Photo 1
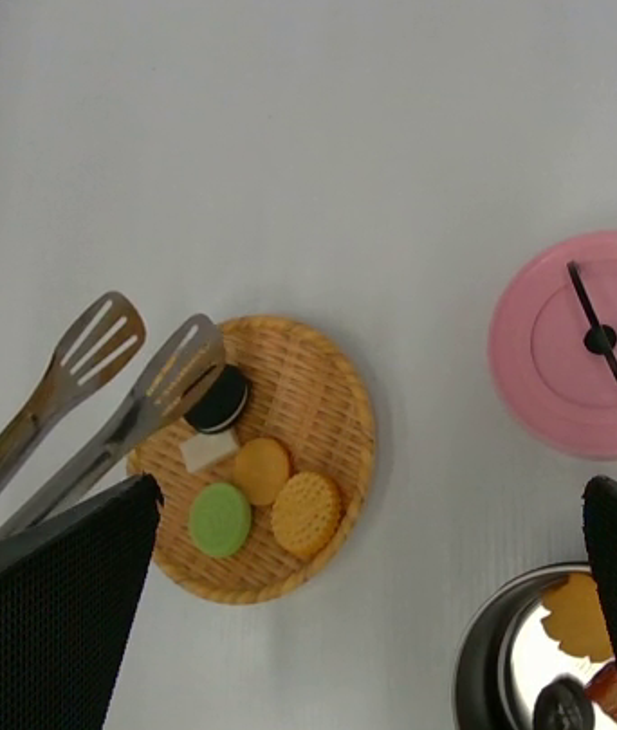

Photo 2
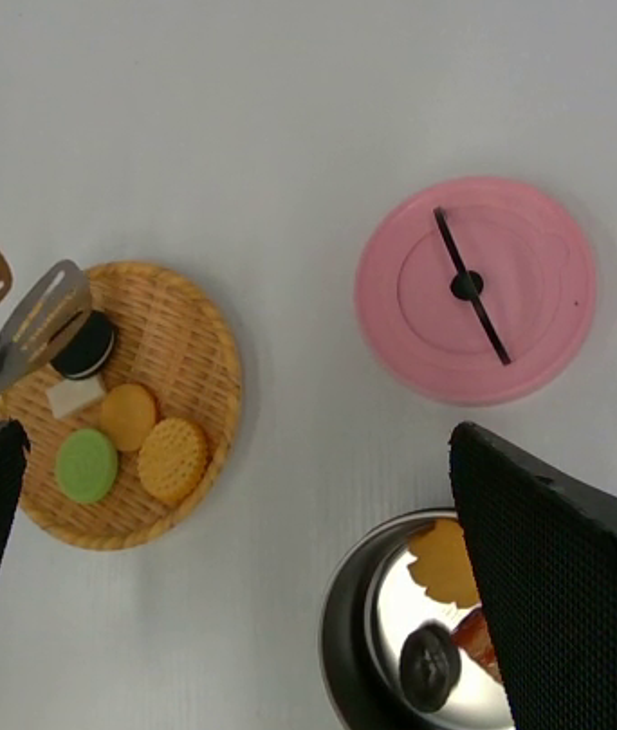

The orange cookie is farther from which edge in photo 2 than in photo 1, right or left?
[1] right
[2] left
[1] right
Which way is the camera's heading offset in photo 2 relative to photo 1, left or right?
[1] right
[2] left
[1] right
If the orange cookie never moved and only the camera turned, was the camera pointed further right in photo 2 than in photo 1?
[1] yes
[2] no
[1] yes
